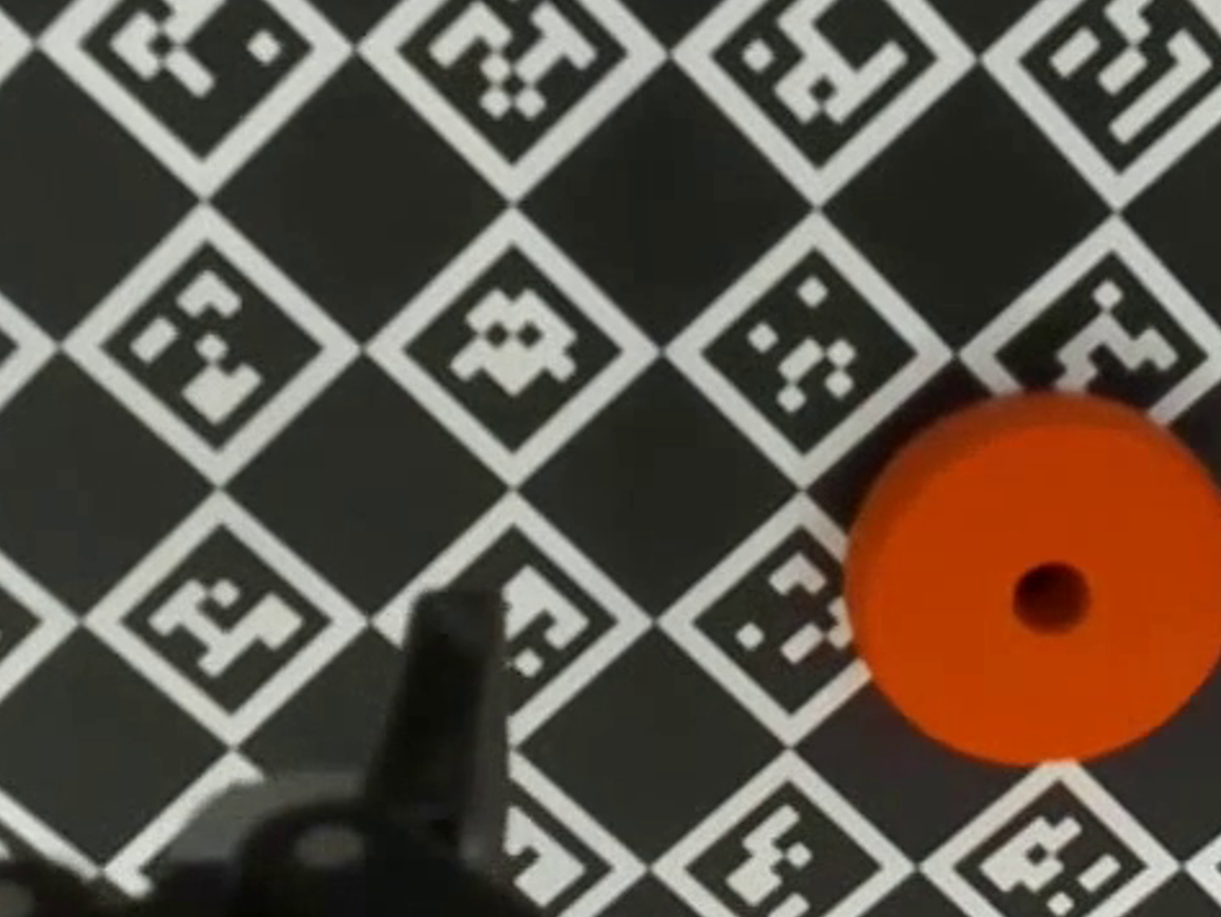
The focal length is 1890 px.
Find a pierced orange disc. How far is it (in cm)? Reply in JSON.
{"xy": [998, 521], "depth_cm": 17.5}
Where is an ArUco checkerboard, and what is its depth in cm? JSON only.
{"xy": [655, 434], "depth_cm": 18.3}
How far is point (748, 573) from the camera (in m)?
0.19
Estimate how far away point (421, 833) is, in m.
0.12
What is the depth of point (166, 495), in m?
0.18
